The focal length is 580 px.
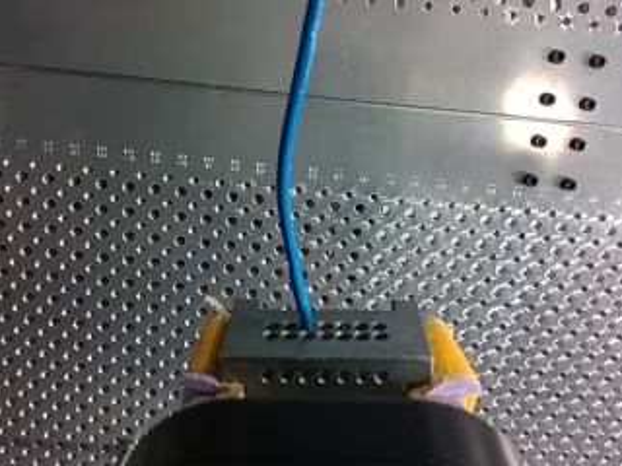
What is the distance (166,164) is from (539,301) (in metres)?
0.32

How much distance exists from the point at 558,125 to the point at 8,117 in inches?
16.07

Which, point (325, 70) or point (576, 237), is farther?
point (576, 237)

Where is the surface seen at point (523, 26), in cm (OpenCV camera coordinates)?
(15.1, -14.7, 41.9)

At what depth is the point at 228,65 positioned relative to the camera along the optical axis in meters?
0.43

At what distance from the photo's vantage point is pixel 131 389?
508 mm

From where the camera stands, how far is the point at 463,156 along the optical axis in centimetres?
44.5

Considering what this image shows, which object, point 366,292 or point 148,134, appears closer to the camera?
point 148,134

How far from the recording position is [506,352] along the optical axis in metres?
0.49

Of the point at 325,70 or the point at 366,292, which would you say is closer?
the point at 325,70

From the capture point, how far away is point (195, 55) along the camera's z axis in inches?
16.80

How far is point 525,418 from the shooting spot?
511mm

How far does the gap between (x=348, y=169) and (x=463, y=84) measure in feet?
0.34

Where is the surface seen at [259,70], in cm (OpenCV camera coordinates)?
(-3.7, -11.8, 42.9)

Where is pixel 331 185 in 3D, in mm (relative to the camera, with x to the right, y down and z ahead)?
(16, -37, 453)

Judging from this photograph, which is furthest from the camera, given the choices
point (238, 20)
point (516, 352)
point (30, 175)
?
point (516, 352)

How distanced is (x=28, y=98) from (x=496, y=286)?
38.8 centimetres

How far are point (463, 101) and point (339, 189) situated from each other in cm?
11.2

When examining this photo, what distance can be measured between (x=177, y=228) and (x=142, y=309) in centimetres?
7.7

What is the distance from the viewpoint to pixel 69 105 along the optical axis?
1.436 feet

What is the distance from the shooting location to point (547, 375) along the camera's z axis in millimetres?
499

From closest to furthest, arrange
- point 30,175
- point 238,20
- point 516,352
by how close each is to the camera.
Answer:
point 238,20 < point 30,175 < point 516,352

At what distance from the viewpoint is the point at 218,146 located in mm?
445
